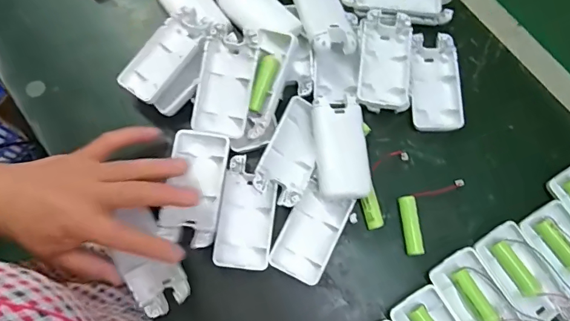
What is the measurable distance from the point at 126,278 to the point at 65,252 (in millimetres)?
52

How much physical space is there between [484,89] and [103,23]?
37.7 cm

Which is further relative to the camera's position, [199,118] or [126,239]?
[199,118]

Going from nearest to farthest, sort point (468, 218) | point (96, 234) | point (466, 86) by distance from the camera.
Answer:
point (96, 234), point (468, 218), point (466, 86)

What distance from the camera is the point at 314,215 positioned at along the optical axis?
0.370 m

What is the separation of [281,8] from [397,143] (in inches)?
6.74

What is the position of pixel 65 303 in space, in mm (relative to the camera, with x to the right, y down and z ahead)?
(-120, 78, 237)

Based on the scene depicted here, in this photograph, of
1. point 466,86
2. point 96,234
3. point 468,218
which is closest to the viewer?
point 96,234

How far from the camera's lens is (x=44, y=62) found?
41.7 cm

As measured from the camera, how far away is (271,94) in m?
0.363

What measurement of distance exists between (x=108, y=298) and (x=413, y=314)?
9.92 inches

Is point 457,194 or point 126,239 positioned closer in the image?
point 126,239

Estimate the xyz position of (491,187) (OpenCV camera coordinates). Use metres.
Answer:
(0.185, 0.024, 0.370)

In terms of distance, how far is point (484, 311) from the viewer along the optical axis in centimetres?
33.0

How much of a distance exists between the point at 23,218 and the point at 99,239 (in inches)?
2.31

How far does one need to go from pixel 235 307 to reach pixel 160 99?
0.189 m

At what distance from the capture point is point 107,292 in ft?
1.182

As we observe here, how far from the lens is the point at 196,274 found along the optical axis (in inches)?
13.61

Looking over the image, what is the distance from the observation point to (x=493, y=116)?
38.8 cm

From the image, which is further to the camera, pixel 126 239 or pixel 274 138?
pixel 274 138

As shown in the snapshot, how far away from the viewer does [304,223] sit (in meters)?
0.367

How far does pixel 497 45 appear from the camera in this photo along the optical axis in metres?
0.414

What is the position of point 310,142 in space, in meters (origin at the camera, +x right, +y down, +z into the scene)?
(0.024, -0.016, 0.381)
